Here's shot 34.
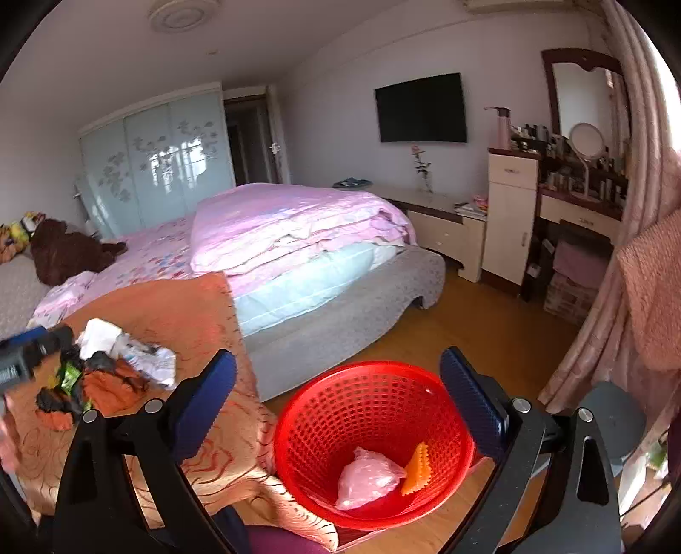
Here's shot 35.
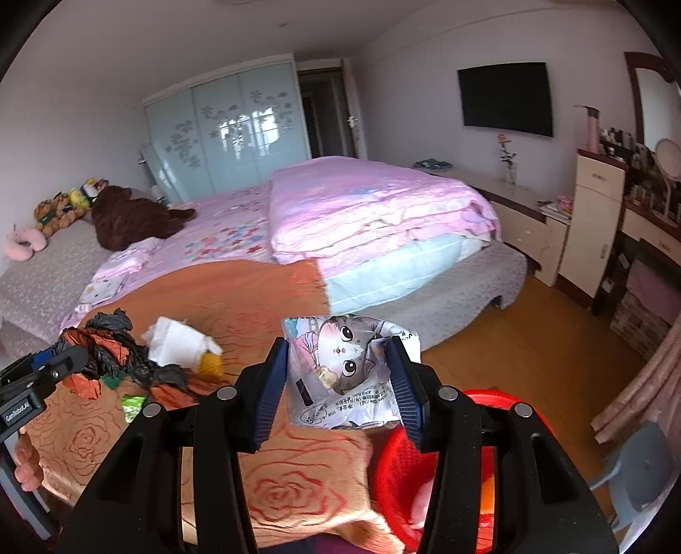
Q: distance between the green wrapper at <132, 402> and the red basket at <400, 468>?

0.336 m

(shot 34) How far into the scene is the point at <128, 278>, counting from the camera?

0.927 m

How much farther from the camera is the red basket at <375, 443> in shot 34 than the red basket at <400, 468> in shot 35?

0.104 m

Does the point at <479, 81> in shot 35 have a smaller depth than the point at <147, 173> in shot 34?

yes

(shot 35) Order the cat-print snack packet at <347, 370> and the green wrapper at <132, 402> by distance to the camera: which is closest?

the cat-print snack packet

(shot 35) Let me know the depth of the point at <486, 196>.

1.503 m

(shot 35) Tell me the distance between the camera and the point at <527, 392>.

0.708 m

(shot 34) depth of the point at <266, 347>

0.814 m

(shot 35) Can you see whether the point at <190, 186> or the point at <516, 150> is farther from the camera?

the point at <190, 186>

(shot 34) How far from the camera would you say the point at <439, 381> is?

0.272 m

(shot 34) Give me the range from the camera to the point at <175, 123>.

2.632 m

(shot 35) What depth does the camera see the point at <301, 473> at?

0.179 m

